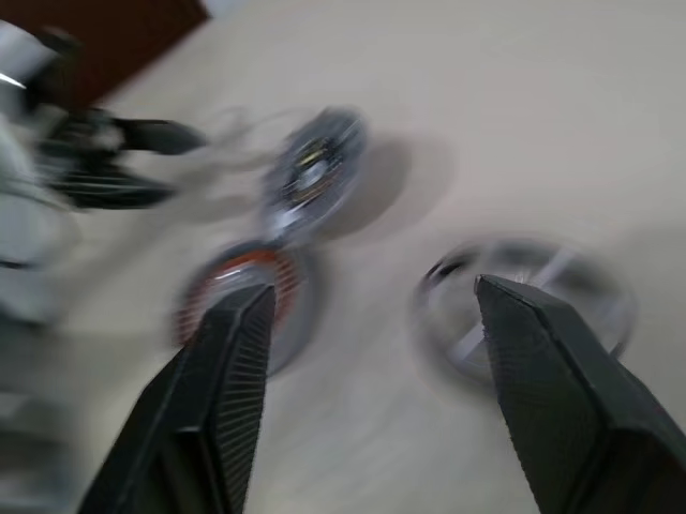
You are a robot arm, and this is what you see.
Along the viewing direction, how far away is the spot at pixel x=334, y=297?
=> 0.25 metres
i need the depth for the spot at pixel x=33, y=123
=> 0.28 metres
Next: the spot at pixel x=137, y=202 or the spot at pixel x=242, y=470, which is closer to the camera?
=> the spot at pixel x=242, y=470
